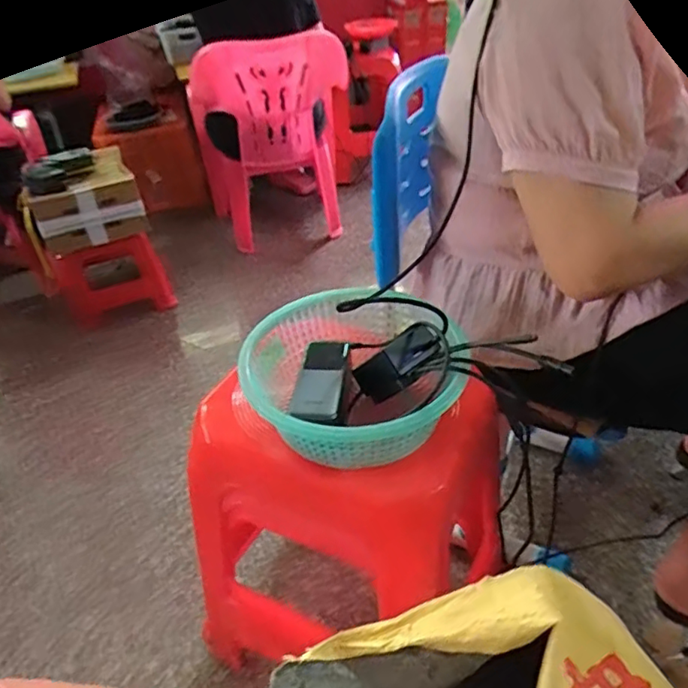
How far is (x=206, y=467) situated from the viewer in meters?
0.69

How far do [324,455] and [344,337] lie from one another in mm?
195

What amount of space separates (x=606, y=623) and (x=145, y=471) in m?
1.05

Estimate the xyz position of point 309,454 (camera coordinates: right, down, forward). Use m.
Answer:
(-0.036, 0.113, 0.598)

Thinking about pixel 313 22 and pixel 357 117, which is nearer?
pixel 313 22

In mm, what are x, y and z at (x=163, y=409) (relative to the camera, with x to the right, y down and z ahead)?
(-454, 165, 1469)

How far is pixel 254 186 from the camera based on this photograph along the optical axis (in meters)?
2.18

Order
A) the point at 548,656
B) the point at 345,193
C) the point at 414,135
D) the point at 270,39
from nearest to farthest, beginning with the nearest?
the point at 548,656, the point at 414,135, the point at 270,39, the point at 345,193

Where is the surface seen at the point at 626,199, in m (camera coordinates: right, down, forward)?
(0.282, -0.144, 0.583)

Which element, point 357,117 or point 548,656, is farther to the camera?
point 357,117

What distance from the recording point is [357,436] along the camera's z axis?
1.817 ft

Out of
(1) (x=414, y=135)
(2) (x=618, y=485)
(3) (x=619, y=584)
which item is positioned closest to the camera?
(1) (x=414, y=135)

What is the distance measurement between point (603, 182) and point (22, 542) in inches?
48.44

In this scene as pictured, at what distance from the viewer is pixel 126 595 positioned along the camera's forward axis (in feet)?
3.59

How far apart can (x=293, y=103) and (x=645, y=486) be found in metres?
1.39

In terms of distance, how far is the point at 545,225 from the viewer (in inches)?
24.89

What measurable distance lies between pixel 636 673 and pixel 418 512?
0.770ft

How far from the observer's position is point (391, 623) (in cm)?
49.5

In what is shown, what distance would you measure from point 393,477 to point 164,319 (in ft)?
4.23

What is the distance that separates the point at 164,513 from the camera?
120.6 cm

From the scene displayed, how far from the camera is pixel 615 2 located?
524 mm

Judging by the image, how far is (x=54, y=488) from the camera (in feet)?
4.28

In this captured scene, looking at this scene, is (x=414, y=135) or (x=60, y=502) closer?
(x=414, y=135)
